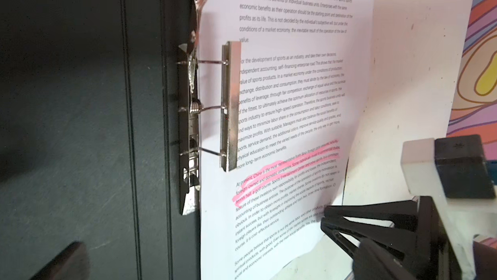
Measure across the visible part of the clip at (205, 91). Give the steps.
Real size ≈ 3.4 cm
Edge pixels: (178, 91), (239, 91)
Size in the image = 239 - 178 = 61 px
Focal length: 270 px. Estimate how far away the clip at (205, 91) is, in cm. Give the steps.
Depth = focal length * real size / size in the image = 270 * 3.4 / 61 = 15.0 cm
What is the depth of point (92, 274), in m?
0.140
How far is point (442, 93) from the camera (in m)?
0.519
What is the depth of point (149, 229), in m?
0.157
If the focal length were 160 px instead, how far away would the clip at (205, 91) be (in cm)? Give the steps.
Depth = focal length * real size / size in the image = 160 * 3.4 / 61 = 8.9 cm
